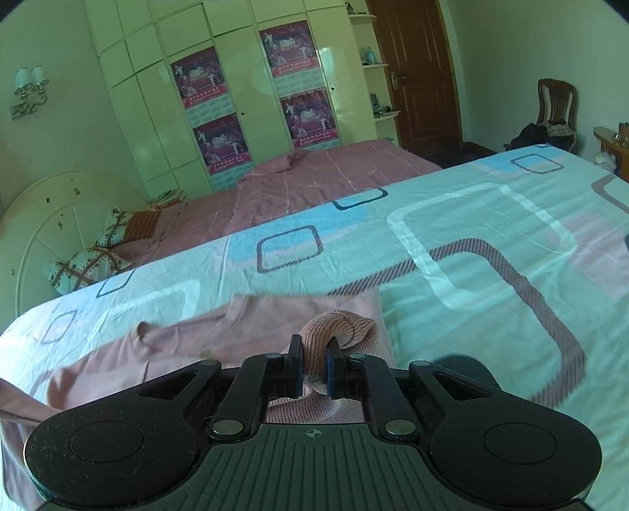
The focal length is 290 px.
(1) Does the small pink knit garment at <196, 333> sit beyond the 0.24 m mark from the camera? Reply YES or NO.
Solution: YES
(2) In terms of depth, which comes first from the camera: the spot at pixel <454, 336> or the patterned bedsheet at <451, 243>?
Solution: the spot at pixel <454, 336>
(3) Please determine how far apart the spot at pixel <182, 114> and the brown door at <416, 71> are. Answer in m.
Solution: roughly 2.37 m
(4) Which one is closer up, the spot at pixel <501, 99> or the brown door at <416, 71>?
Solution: the spot at pixel <501, 99>
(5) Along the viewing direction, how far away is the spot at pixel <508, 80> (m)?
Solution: roughly 1.82 m
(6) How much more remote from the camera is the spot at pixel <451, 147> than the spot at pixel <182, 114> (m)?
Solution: roughly 0.88 m
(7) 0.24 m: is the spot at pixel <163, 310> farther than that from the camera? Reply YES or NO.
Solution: YES
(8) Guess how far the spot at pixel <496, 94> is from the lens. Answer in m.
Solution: roughly 2.09 m
